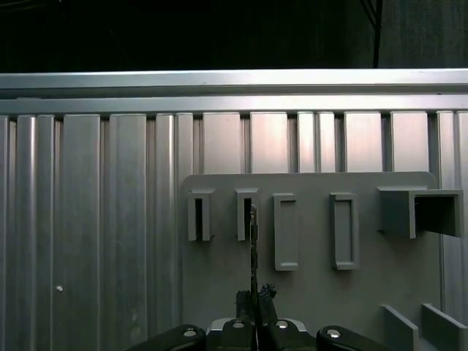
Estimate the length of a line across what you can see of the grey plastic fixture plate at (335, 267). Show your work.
True size ≈ 20.9 cm
Edge pixels: (181, 259), (438, 256)
Size in the image = √((438 − 181)² + (259 − 256)²) = 257 px
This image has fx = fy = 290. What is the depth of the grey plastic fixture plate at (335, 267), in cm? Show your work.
Depth = focal length × true size ÷ size in the image = 290 × 20.9 ÷ 257 = 23.6 cm
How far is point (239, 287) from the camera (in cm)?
23.2
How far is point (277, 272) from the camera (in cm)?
23.1
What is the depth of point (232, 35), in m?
1.053
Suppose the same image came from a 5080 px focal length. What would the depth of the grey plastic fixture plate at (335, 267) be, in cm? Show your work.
Depth = focal length × true size ÷ size in the image = 5080 × 20.9 ÷ 257 = 413.1 cm
